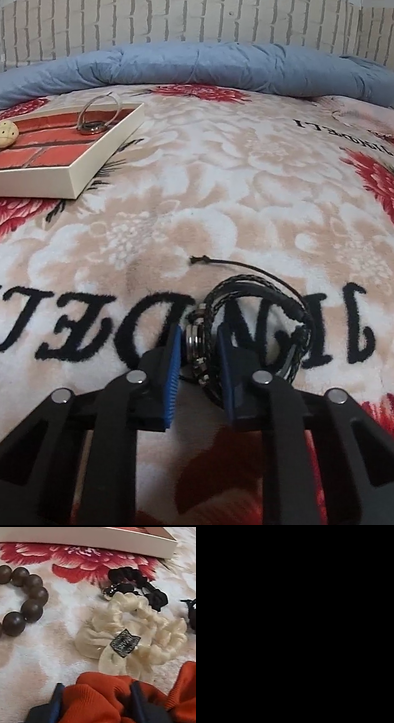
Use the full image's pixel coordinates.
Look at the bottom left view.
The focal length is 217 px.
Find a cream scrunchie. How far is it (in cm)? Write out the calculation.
Location: (132, 637)
Edge pixels: (91, 617), (169, 660)
Span in pixels = sqrt((169 - 91)^2 + (660 - 617)^2) = 89 px
Physical span ≈ 6.8 cm
Distance from the camera = focal length * physical span / span in pixels = 217 * 6.8 / 89 = 16.6 cm
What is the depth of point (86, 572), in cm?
24.1
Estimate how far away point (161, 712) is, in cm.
8.8
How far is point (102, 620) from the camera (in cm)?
16.4
